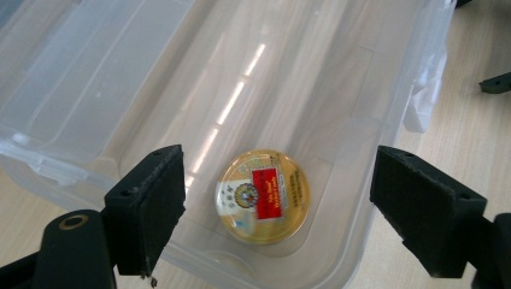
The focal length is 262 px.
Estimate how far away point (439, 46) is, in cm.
14.0
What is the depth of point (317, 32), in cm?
26.5
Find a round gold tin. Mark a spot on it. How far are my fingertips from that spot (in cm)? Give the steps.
Where the fingertips would meet: pixel (279, 159), depth ≈ 11.2 cm
Round gold tin: pixel (263, 196), depth ≈ 19.5 cm
Ahead = object depth - fingertip depth = 19.5 - 11.2 = 8.3 cm
Right of the fingertips ≈ -0.4 cm
Down from the fingertips ≈ 3.3 cm
Total distance = √(ahead² + right² + down²) = √(8.3² + (-0.4)² + 3.3²) = 8.9 cm
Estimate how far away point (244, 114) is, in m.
0.242
